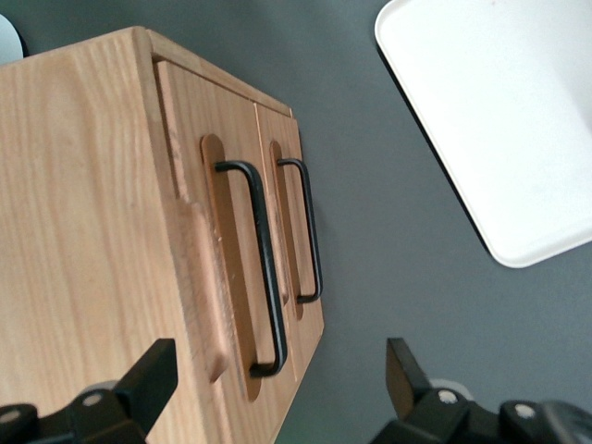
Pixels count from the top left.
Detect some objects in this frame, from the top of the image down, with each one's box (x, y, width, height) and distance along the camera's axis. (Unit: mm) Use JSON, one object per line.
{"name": "white tray", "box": [376, 0, 216, 267], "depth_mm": 444}
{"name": "wooden cabinet", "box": [0, 28, 323, 416], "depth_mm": 217}

